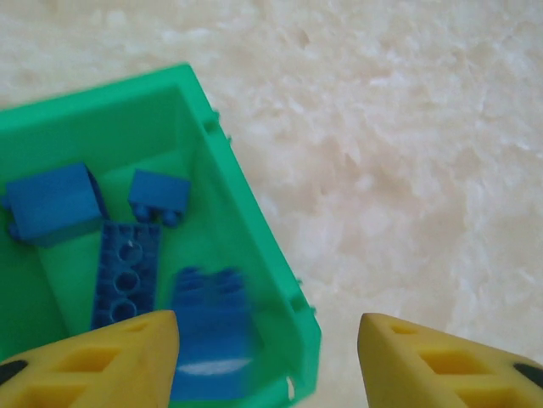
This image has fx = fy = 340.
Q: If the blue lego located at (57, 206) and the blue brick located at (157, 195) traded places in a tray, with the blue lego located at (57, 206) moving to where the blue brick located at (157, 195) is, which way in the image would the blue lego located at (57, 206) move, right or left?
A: right
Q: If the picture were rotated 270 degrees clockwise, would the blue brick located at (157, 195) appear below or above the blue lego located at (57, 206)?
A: above
